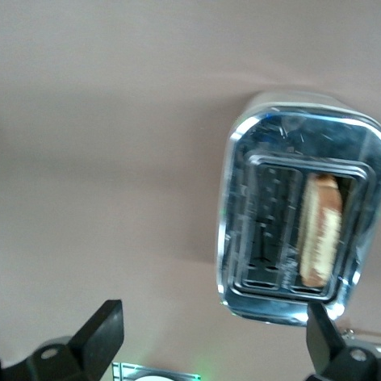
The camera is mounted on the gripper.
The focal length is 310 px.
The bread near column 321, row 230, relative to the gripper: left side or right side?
In this image, the bread near column 321, row 230 sits on the gripper's right.
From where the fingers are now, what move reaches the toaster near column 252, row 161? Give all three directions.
For the jaws to reach the toaster near column 252, row 161, they need to travel 1 inch right, 3 inches up and 5 inches forward.
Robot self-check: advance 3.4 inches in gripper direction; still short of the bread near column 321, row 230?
yep
